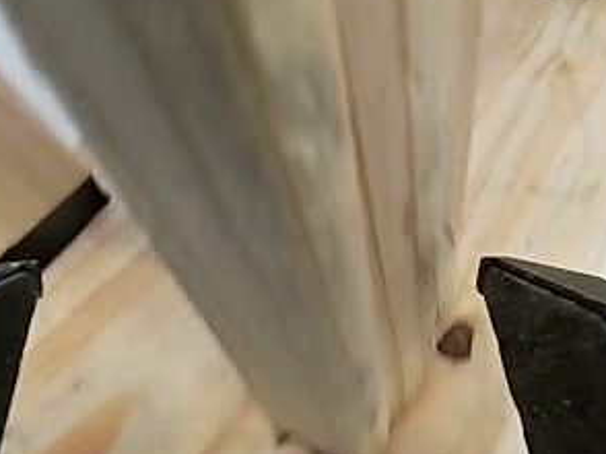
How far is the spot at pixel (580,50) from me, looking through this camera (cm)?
around 20.8 centimetres
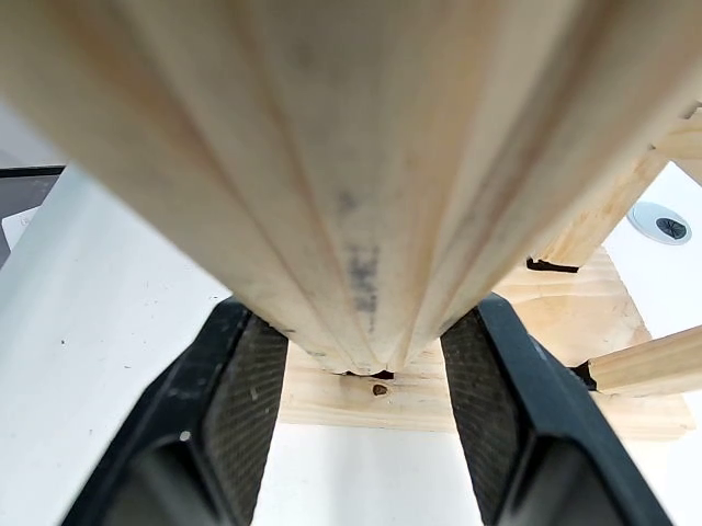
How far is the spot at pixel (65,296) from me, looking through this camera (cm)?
around 23.6 centimetres
